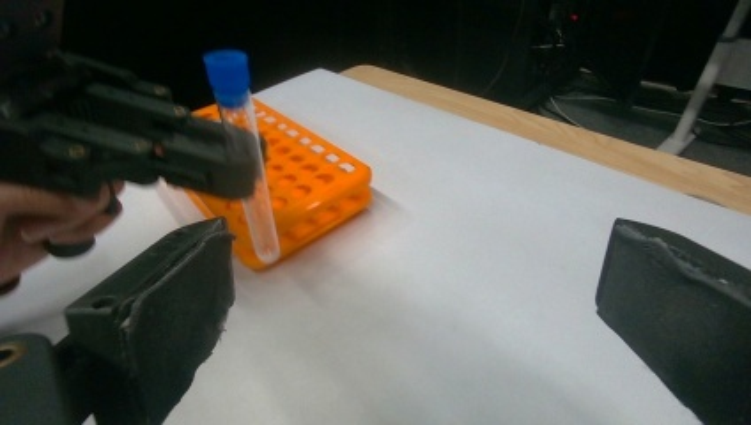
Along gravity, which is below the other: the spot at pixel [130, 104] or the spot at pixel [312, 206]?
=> the spot at pixel [312, 206]
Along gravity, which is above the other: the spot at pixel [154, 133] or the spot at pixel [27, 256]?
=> the spot at pixel [154, 133]
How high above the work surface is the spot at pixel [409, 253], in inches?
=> 0.0 inches
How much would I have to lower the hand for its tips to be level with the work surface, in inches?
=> 5.9 inches
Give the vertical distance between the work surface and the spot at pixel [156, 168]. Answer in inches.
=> 5.6 inches
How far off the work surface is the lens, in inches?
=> 9.0 inches
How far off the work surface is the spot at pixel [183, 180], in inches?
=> 5.3 inches
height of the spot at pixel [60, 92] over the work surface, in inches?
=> 6.7 inches
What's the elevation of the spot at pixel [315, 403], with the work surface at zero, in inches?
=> 0.0 inches
